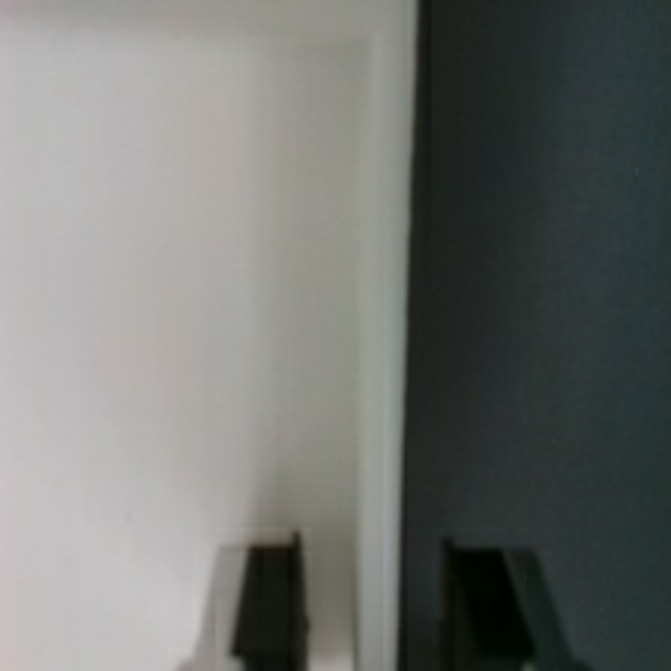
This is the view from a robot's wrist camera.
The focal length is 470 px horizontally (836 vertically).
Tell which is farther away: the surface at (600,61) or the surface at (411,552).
surface at (411,552)

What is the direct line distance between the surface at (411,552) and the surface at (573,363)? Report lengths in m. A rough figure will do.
0.08

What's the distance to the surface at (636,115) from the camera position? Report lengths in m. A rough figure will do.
0.17

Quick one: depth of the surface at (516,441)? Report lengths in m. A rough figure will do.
0.19

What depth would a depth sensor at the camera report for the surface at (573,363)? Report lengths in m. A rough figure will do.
0.18

